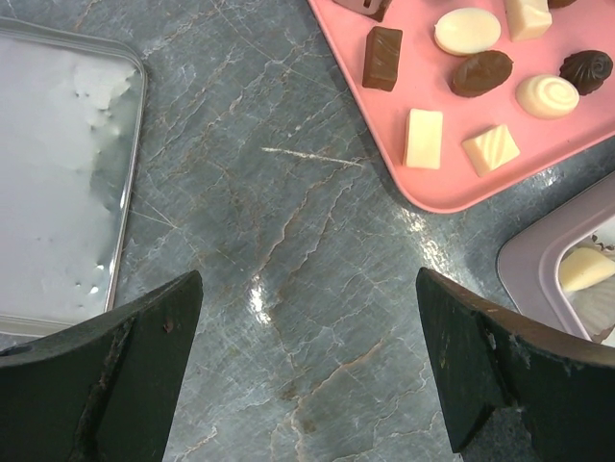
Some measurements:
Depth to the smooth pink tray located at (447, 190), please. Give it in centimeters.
24.8 centimeters.
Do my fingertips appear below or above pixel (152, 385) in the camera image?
Above.
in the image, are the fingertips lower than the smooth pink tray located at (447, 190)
Yes.
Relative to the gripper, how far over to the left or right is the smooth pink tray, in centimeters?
Right 9.1 centimeters.
